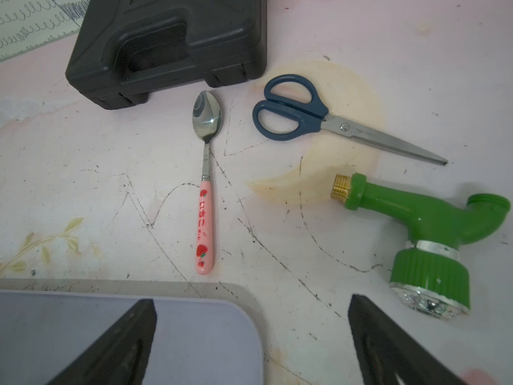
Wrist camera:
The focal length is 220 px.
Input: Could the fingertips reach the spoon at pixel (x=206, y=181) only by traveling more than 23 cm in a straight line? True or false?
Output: false
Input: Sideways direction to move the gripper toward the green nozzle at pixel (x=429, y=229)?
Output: right
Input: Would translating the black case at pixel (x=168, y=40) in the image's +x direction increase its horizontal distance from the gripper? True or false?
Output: false
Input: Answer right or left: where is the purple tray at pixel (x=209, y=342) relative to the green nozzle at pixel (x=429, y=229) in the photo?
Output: left
